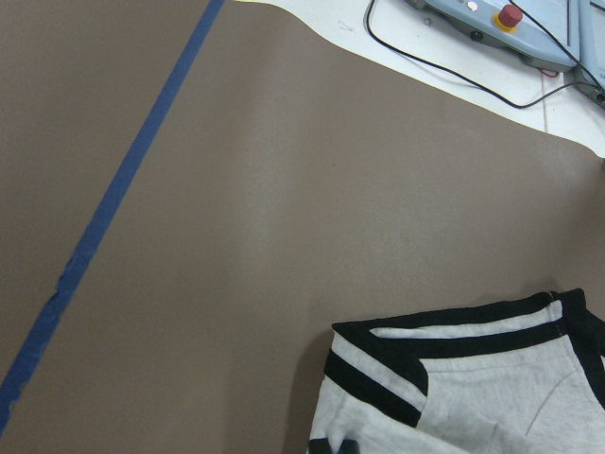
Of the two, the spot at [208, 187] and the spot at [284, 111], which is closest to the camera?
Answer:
The spot at [208, 187] is nearer.
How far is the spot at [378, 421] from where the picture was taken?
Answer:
The depth is 212 millimeters.
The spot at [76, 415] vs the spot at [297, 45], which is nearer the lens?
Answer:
The spot at [76, 415] is in front.
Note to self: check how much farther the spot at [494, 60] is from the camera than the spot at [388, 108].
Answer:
Close to 253 millimeters.
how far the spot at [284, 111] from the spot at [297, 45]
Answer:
That's roughly 69 millimeters.
